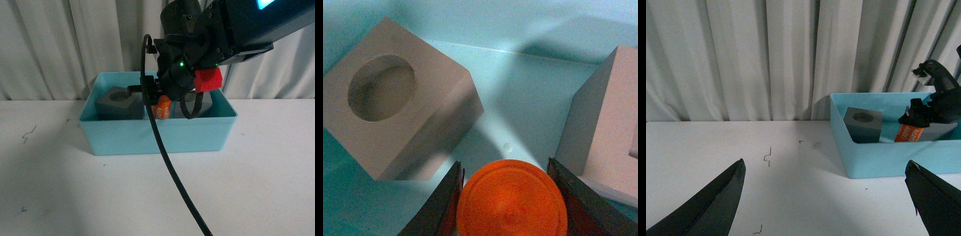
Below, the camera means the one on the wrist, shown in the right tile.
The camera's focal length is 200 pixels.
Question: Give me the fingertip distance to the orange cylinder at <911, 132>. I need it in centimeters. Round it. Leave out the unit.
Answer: 38

